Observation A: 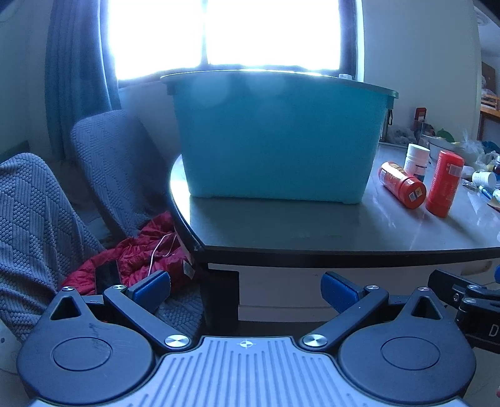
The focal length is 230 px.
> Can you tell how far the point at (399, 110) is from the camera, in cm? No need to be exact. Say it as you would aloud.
Eighty-six centimetres.
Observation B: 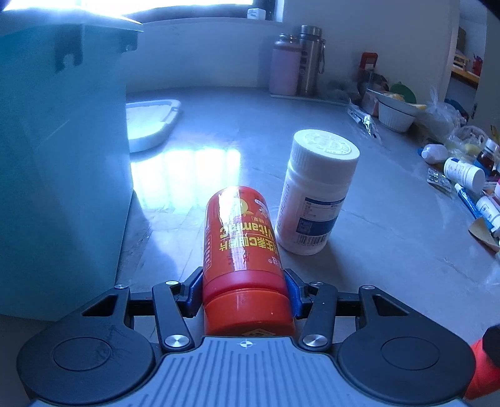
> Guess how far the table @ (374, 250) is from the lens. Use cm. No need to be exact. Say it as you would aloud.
Twenty centimetres.
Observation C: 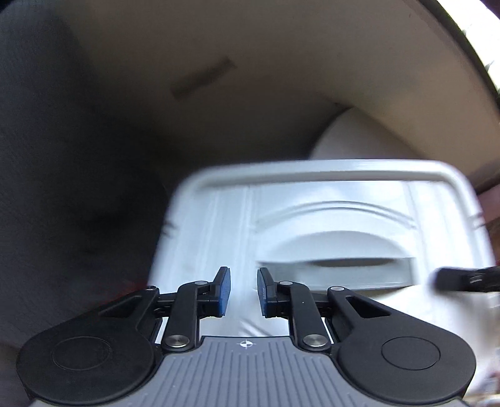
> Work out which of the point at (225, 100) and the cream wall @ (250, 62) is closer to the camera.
The cream wall @ (250, 62).
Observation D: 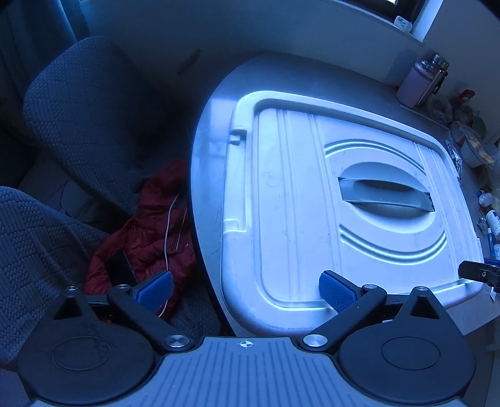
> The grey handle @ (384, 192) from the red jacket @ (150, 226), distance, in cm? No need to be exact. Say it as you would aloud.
Fifty-six centimetres.
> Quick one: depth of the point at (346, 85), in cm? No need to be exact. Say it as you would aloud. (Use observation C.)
Thirty-two centimetres.
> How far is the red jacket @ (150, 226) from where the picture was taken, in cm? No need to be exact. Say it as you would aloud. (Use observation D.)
Fifty-nine centimetres.
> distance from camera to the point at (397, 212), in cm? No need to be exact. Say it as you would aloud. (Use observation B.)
Twenty-five centimetres.
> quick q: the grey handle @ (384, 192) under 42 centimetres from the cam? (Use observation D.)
Yes.
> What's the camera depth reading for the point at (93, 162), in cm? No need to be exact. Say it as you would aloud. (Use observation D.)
Fifty-one centimetres.
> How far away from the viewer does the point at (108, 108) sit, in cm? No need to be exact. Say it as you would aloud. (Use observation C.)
Thirty-four centimetres.
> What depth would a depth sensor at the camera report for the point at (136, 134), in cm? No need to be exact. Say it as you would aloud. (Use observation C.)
Forty-three centimetres.
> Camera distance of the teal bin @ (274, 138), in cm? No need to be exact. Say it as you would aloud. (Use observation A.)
Twenty-eight centimetres.
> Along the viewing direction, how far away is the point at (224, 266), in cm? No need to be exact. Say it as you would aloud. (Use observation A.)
Twenty-six centimetres.
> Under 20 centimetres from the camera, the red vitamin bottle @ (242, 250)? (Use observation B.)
Yes.
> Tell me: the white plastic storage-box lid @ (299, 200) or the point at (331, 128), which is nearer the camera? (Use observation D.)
The white plastic storage-box lid @ (299, 200).
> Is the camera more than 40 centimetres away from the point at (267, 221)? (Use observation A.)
No.
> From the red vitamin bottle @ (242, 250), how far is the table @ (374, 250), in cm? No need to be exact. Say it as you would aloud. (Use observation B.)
Fifteen centimetres.
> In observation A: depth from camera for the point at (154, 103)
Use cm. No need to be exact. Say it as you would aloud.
Ninety-two centimetres.
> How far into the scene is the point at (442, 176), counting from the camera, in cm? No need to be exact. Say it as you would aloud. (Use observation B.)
Thirty-three centimetres.
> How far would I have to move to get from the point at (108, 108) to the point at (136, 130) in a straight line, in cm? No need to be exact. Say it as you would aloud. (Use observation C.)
Eight centimetres.
